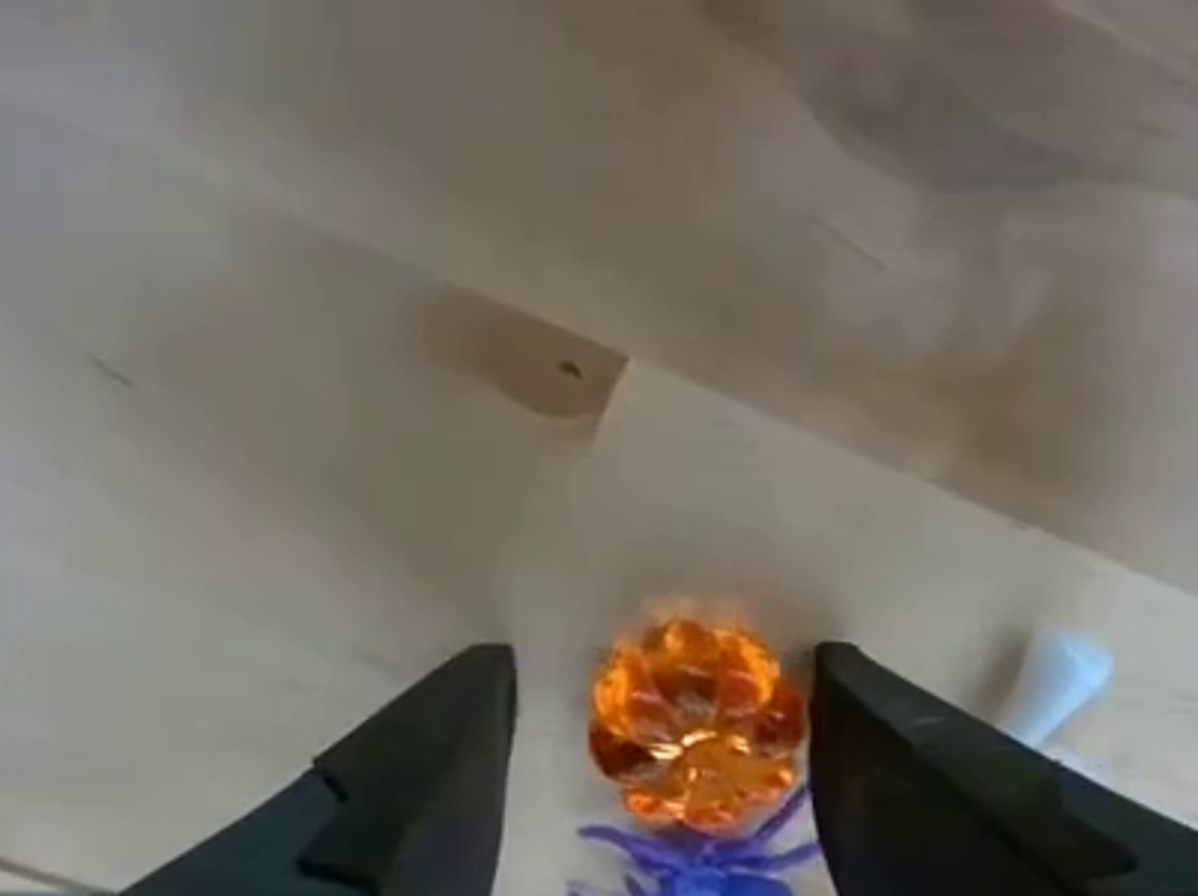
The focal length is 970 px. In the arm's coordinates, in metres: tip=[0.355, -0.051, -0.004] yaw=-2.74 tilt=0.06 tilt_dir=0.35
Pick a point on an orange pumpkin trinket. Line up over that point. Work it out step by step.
Orange pumpkin trinket: pixel (694, 721)
Spot straight below the gripper: (673, 695)
Error right in the picture ≈ 0.003 m
Error up in the picture ≈ -0.001 m
Picture right, in the arm's axes = (cos(yaw), sin(yaw)) = (cos(-2.74), sin(-2.74)) = (-0.920, -0.391)
Picture up, in the arm's axes = (-sin(yaw), cos(yaw)) = (0.391, -0.920)
Move = error right × picture right + error up × picture up = 0.003 × (-0.920, -0.391) + (-0.001) × (0.391, -0.920) = (-0.003, 0.000) m
New position = tip + move = (0.355, -0.051) + (-0.003, 0.000) = (0.352, -0.051) m
Distance to move = √((-0.003)² + 0.000²) = 0.003 m
Lined up to begin with (within 0.02 m)? 0.003 < 0.02, so yes
